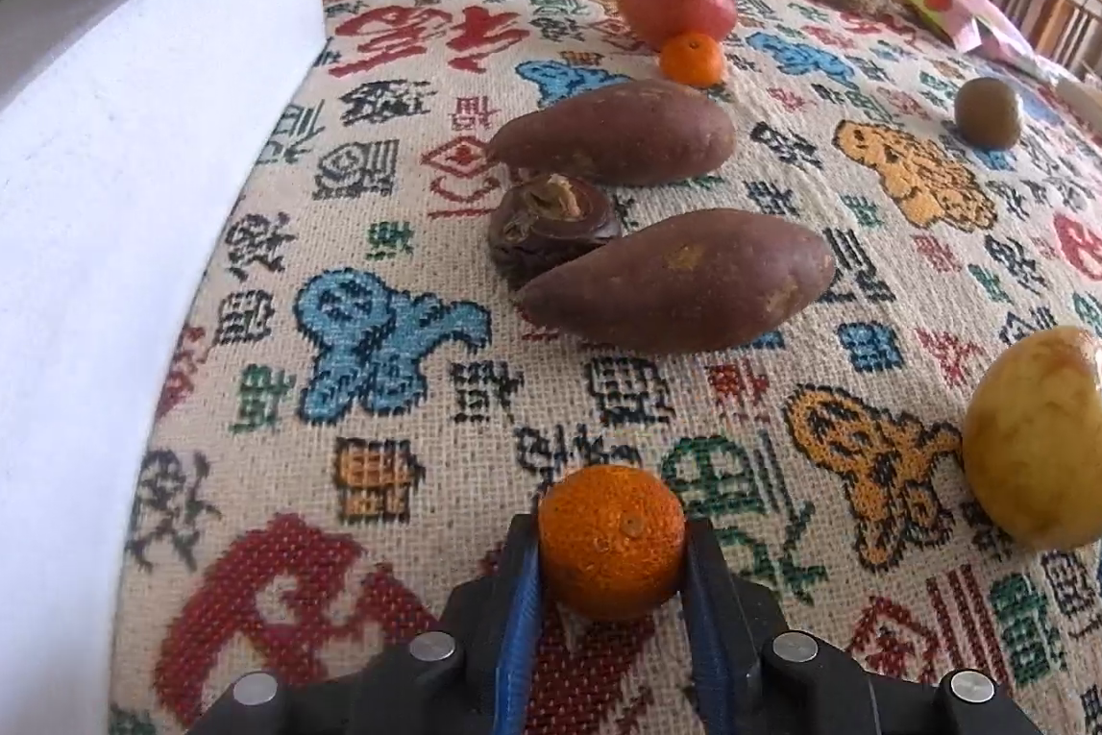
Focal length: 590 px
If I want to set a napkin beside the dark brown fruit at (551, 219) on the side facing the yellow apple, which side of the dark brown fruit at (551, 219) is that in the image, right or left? right
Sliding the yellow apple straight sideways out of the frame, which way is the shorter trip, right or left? right
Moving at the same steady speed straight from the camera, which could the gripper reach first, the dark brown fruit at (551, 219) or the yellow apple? the yellow apple
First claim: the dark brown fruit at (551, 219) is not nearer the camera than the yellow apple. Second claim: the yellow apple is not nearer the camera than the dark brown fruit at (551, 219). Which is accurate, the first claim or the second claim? the first claim
